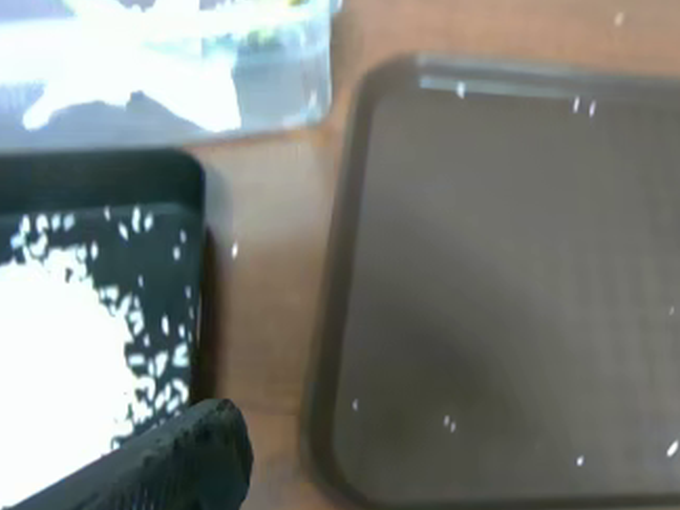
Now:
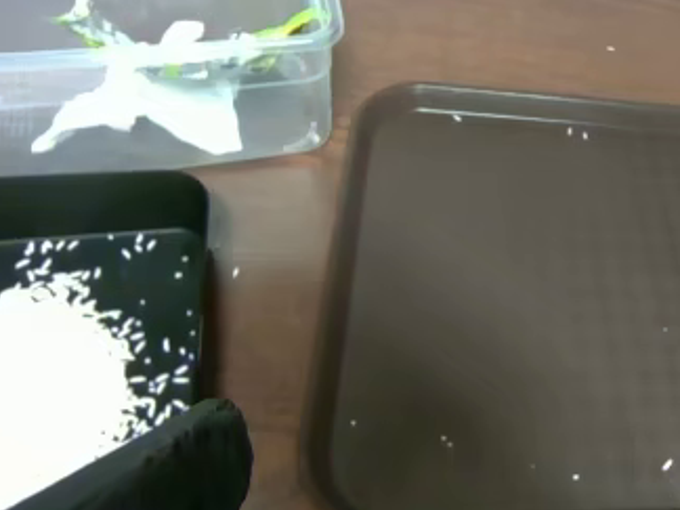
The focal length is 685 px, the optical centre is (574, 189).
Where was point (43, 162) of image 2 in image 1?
[36, 138]
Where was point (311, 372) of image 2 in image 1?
[313, 352]
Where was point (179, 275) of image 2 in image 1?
[177, 255]
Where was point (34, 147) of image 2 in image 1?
[27, 123]
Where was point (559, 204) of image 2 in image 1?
[565, 181]
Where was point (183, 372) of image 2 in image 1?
[182, 353]
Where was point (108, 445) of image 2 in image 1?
[111, 429]
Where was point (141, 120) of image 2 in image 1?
[136, 96]
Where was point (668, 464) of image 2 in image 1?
[674, 447]
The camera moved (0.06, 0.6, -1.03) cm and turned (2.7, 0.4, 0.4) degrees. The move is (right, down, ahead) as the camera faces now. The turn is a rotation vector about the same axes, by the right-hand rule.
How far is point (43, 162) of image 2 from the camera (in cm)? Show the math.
In image 1: (36, 138)
Lens distortion: too large to triangulate
Estimated depth ≈ 38.4 cm
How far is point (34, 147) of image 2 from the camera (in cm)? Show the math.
In image 1: (27, 123)
Lens distortion: too large to triangulate
Estimated depth ≈ 37.5 cm
